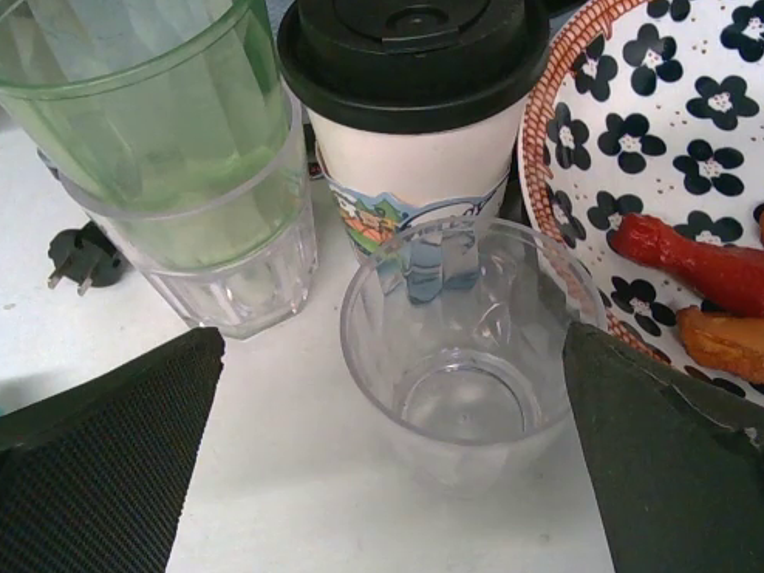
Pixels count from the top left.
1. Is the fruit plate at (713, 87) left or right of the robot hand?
Right.
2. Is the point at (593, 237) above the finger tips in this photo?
Yes.
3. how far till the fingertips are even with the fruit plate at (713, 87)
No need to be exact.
0.14 m.
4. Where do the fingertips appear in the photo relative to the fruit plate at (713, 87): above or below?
Below.
